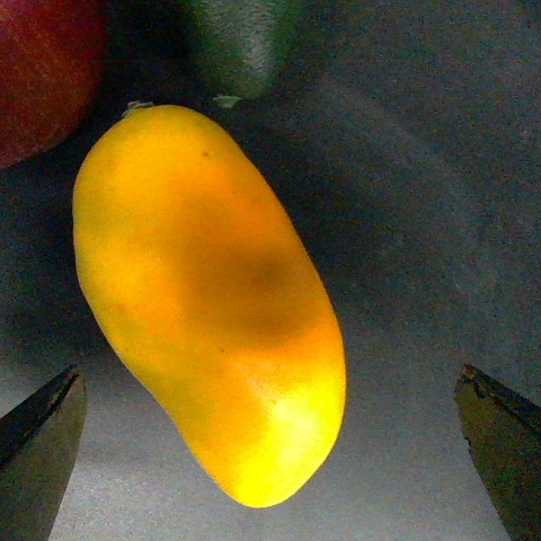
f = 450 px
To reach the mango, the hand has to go left.
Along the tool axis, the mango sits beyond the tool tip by 10 millimetres.
